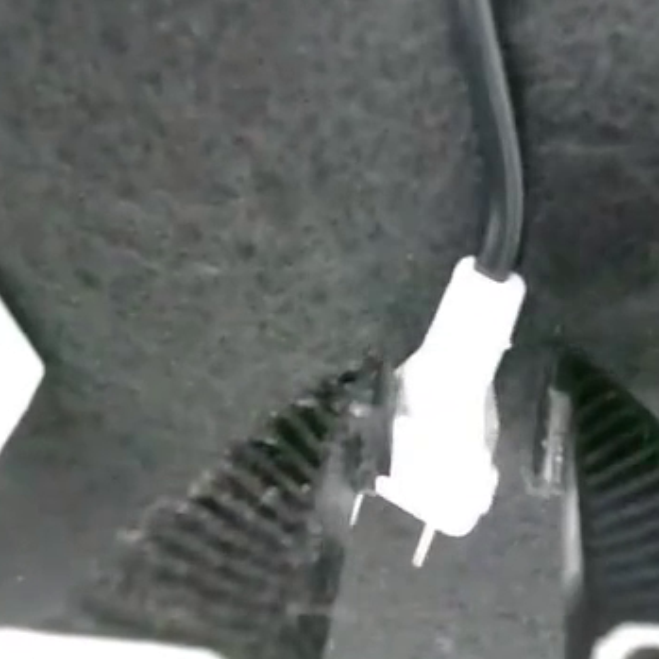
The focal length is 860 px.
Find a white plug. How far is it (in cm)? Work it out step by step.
Pixel: (440, 480)
Edges: (396, 401), (496, 422)
Size in the image = √((496 - 396)² + (422 - 401)²) = 102 px
Physical size ≈ 1.4 cm
Depth = focal length × physical size / size in the image = 860 × 1.4 / 102 = 11.8 cm
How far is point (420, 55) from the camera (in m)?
0.089
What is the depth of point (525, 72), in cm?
9.0
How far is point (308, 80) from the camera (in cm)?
9.1
